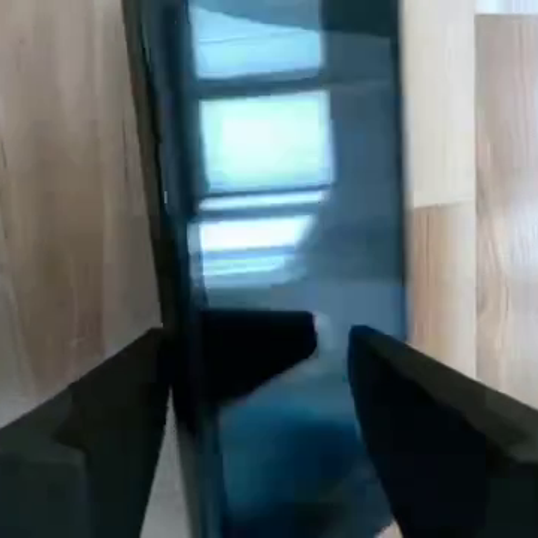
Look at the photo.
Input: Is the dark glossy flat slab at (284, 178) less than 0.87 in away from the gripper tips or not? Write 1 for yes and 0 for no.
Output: 0
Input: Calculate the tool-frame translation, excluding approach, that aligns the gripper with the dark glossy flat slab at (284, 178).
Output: 0.1 in right, then 1.4 in up
